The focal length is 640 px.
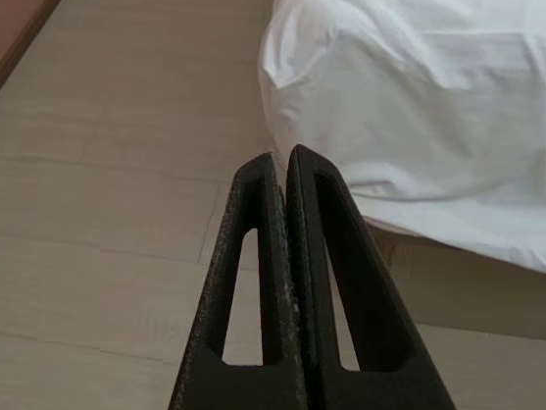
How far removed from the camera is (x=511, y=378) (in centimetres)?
97.4

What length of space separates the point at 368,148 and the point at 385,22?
149mm

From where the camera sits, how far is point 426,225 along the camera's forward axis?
758mm

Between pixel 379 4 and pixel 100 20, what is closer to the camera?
pixel 379 4

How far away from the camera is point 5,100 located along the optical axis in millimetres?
1401

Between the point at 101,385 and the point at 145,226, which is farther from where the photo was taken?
the point at 145,226

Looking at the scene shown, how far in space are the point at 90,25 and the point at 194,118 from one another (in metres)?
0.478

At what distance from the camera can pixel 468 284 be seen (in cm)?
99.6

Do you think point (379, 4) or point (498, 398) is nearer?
point (379, 4)

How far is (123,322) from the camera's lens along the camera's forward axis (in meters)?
1.029

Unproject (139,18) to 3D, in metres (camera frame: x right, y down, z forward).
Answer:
(-0.348, -0.488, 1.654)

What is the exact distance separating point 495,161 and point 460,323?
1.274 feet

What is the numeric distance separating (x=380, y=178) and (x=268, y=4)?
1.074m

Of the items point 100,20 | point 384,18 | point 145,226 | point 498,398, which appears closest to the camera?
point 384,18

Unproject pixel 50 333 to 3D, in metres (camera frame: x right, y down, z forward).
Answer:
(-0.358, 0.206, 1.012)

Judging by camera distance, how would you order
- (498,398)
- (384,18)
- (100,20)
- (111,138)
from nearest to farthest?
(384,18) < (498,398) < (111,138) < (100,20)

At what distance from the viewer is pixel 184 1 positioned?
171.2 cm

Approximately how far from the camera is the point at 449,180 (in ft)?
2.436

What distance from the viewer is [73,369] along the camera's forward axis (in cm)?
97.5

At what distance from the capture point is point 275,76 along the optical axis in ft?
2.250

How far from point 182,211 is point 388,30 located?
0.640 meters

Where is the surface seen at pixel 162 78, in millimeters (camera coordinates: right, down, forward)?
(-257, -292, 1473)

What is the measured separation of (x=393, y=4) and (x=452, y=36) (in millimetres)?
66
